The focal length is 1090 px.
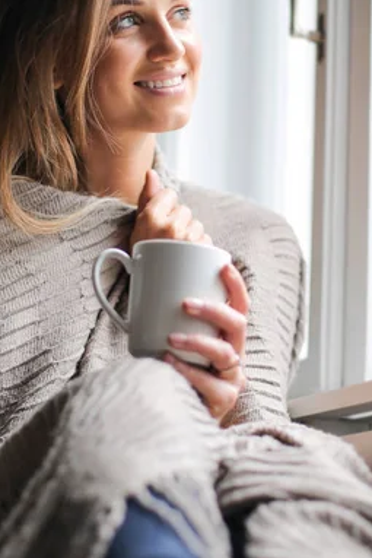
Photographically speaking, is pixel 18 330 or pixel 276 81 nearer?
pixel 18 330

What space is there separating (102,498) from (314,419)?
2.02 feet

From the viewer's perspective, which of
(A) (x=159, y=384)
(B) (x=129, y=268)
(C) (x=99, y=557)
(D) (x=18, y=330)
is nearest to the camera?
(C) (x=99, y=557)

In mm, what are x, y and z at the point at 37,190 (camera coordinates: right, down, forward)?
(-163, -97, 1189)

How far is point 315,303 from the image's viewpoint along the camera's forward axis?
1399 mm

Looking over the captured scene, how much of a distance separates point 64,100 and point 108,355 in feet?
1.13

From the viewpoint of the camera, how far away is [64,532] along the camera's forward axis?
64 cm

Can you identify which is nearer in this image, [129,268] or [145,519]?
[145,519]

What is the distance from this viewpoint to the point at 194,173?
1659 millimetres

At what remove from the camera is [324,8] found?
148cm

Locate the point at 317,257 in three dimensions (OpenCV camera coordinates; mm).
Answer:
(169, -27, 1406)

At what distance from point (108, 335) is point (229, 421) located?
0.15 m

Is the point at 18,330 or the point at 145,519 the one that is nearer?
the point at 145,519

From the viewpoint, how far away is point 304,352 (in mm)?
1427

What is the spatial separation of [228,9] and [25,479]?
1096 millimetres

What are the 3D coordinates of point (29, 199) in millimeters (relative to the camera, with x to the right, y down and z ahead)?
(-170, -87, 1183)

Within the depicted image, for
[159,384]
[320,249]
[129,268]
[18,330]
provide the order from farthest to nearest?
1. [320,249]
2. [18,330]
3. [129,268]
4. [159,384]

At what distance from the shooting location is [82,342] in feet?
3.58

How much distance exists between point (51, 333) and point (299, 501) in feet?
1.42

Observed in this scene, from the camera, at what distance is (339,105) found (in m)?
1.42

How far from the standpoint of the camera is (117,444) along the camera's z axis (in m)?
0.67

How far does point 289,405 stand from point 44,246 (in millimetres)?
344

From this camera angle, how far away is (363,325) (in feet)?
4.37
